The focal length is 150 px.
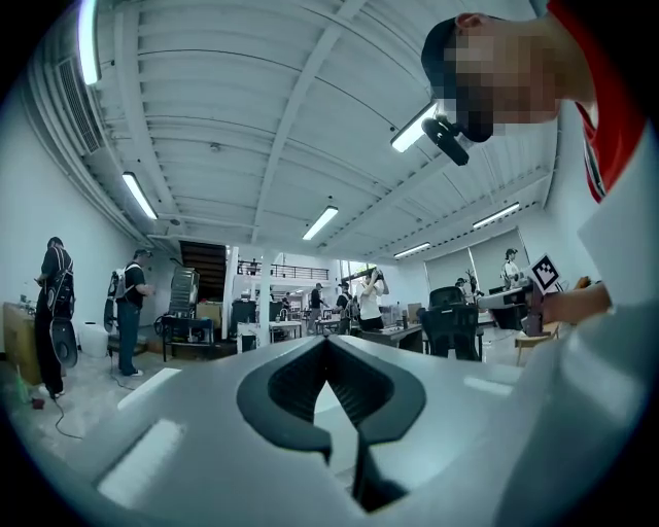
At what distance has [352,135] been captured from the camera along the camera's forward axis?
1499 millimetres

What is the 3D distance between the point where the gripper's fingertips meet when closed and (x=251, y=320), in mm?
4078

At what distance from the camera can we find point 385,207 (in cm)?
257.5

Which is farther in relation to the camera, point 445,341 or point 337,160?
point 337,160

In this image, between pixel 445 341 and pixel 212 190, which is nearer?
pixel 445 341

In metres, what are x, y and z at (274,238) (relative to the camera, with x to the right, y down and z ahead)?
(-1.411, -0.634, 3.963)

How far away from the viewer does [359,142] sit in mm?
1586

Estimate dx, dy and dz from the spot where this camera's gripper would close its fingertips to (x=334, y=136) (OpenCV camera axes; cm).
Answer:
(6.5, -151.1, 140.0)

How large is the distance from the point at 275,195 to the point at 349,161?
4.330ft

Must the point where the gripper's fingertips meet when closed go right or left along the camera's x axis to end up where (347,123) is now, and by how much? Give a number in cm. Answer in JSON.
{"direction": "right", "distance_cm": 20.6}

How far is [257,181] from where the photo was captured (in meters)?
2.092

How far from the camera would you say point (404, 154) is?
172.1 centimetres

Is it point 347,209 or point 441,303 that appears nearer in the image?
point 441,303

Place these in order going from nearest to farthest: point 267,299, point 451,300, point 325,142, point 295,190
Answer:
1. point 451,300
2. point 325,142
3. point 295,190
4. point 267,299

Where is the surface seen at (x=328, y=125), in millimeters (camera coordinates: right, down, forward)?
(13, -1497, 1371)

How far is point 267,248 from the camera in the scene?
12.756 ft

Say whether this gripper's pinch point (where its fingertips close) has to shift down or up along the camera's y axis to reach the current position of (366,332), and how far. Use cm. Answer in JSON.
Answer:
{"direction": "down", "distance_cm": 93.1}

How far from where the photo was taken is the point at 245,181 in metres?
2.052

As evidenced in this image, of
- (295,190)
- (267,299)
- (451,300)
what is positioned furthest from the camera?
(267,299)

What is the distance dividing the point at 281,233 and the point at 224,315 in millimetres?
2440

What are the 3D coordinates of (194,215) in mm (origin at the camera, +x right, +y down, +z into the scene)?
(-2805, -980, 2603)

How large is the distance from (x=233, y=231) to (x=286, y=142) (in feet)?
8.845

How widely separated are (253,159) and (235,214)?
4.881ft

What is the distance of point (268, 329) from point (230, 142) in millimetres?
3585

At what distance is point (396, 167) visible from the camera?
1935 mm

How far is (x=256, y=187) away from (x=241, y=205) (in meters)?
0.597

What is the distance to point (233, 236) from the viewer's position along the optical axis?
3.484m
